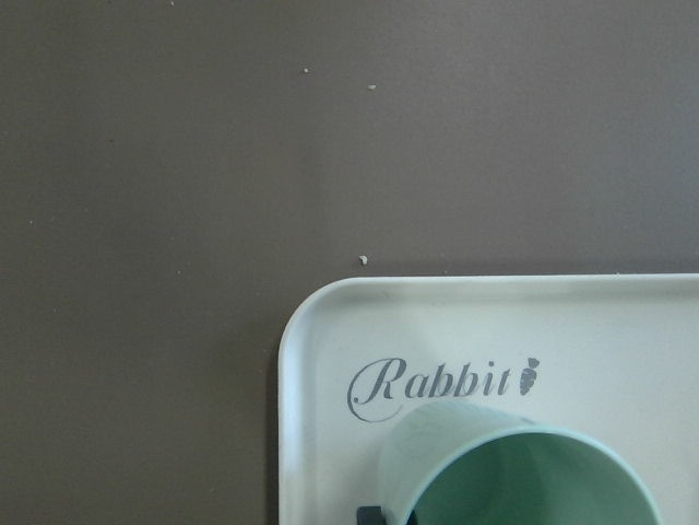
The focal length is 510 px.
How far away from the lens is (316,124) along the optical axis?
0.233m

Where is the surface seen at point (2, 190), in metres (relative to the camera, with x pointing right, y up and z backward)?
(-0.149, 0.032, -0.217)

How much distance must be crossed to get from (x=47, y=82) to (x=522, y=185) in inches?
8.64

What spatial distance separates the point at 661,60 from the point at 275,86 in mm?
192

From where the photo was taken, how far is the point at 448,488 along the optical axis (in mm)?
219

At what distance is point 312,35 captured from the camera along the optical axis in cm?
23.6

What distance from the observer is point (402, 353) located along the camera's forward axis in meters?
0.226

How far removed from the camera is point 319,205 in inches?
9.05

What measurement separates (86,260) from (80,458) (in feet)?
0.272

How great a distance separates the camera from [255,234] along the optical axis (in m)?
0.226

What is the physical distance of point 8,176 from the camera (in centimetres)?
21.8

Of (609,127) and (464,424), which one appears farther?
(609,127)

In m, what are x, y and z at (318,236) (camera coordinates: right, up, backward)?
(-0.014, 0.013, -0.229)

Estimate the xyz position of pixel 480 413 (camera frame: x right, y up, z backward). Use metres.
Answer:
(0.056, -0.064, -0.218)

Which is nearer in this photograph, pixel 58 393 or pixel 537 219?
pixel 58 393

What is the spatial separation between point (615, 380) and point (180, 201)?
214mm

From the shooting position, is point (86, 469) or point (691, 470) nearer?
point (86, 469)

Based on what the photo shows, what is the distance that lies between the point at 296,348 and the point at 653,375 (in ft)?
0.547

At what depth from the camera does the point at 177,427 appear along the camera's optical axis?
0.709 feet

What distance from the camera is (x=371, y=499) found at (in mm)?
219

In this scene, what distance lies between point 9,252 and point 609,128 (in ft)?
0.919
